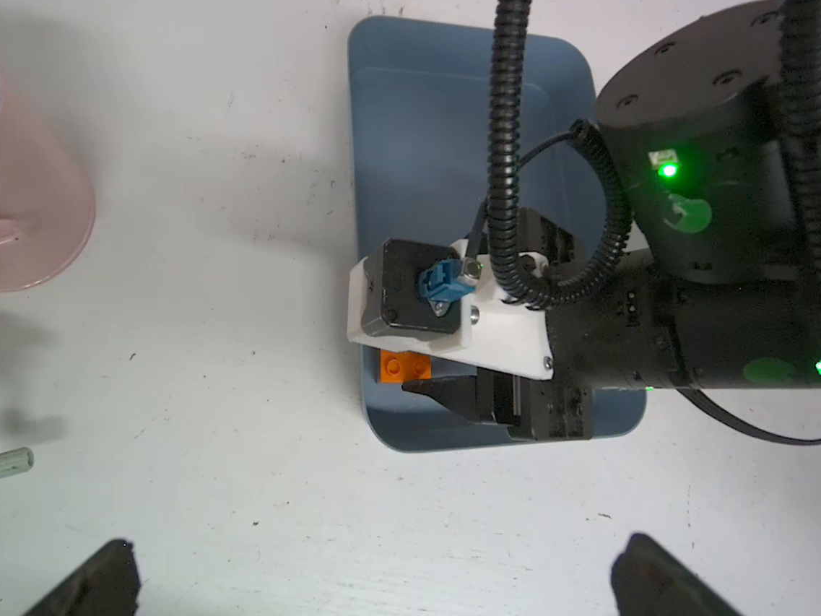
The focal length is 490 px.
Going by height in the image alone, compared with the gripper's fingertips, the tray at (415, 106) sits higher.
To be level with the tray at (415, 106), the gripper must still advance 0.323 m.
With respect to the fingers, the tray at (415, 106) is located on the right.
